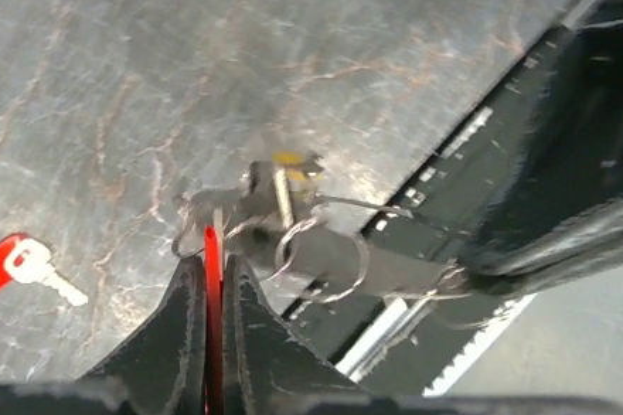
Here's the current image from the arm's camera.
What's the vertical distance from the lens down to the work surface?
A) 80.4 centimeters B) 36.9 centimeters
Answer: B) 36.9 centimeters
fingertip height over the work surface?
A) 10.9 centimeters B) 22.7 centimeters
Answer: B) 22.7 centimeters
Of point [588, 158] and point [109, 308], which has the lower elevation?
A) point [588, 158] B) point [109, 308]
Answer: B) point [109, 308]
